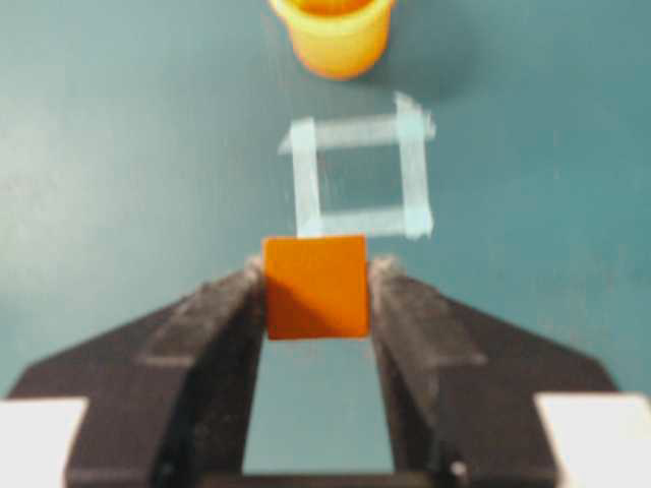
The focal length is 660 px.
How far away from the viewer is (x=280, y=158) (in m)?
0.329

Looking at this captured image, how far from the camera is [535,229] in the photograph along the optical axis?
315 millimetres

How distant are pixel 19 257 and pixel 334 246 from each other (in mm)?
233

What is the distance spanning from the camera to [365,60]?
31.9cm

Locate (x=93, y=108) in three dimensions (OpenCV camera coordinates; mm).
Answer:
(-117, -75, 340)

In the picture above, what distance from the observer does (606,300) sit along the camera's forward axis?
307 millimetres

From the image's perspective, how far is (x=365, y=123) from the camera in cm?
32.9

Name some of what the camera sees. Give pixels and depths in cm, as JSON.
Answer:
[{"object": "block", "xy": [316, 285], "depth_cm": 15.4}]

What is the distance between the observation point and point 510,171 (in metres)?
0.320

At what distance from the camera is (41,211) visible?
33.3 cm

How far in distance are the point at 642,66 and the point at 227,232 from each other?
0.219 m

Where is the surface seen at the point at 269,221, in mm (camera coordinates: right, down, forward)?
(-26, -16, 324)

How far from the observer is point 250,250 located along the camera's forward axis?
1.057 feet

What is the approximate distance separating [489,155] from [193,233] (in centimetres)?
15.0

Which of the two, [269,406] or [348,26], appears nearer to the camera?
[348,26]

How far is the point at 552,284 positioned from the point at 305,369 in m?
0.123

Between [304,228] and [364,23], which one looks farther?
[304,228]
